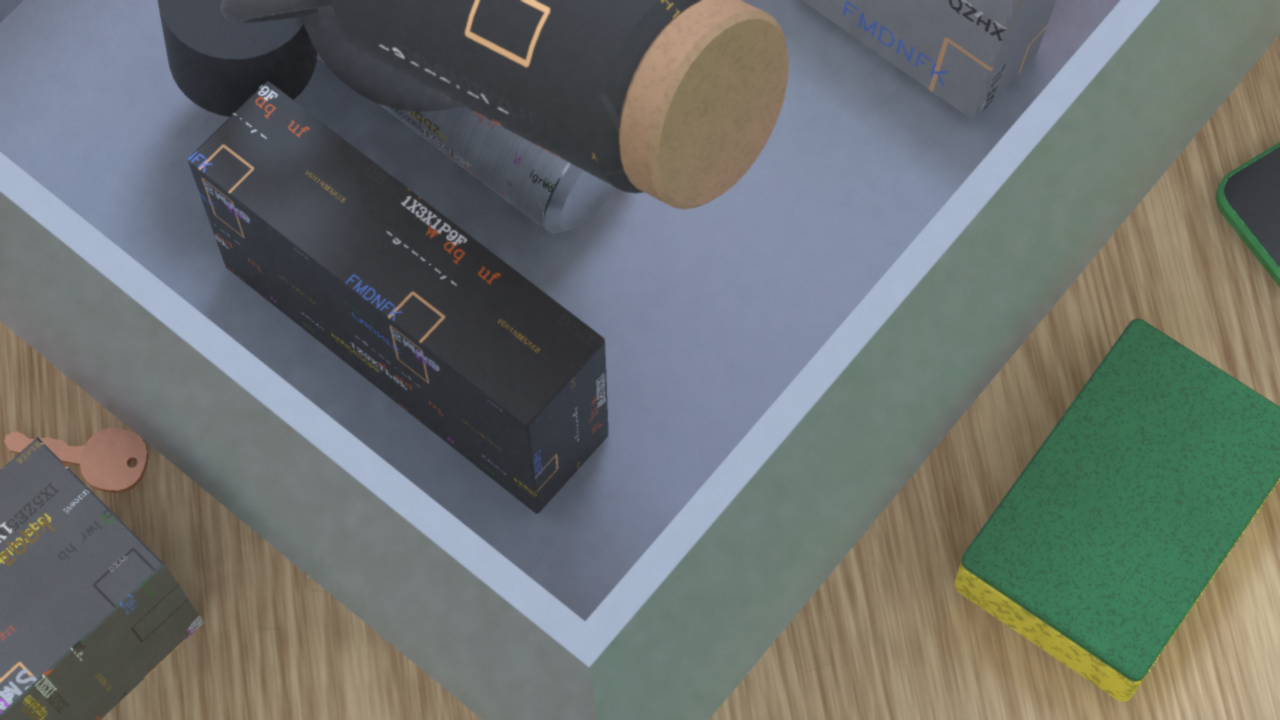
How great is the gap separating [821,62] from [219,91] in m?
0.233

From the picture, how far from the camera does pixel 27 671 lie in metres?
0.836

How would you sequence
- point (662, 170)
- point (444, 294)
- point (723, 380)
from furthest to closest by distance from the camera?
point (723, 380)
point (444, 294)
point (662, 170)

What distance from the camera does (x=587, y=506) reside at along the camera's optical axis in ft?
3.036

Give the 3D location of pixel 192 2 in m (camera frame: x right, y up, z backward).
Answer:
(-0.158, 0.126, -0.903)

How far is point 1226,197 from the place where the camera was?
958 mm

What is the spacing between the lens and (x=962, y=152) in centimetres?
97.4

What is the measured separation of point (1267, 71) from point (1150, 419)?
0.171m

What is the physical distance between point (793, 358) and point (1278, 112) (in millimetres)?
213

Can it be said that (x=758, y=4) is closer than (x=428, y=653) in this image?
No

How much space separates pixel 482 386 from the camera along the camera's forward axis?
84.9 cm

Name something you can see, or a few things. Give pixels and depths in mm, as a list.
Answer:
- key (98, 457): 936 mm
- sponge (1126, 510): 886 mm

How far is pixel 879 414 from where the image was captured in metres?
0.798

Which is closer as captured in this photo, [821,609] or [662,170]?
[662,170]

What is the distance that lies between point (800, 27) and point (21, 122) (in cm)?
30.4

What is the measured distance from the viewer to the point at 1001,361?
0.933 metres

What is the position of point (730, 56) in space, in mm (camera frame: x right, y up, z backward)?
(26, 87, -730)

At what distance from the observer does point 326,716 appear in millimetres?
902
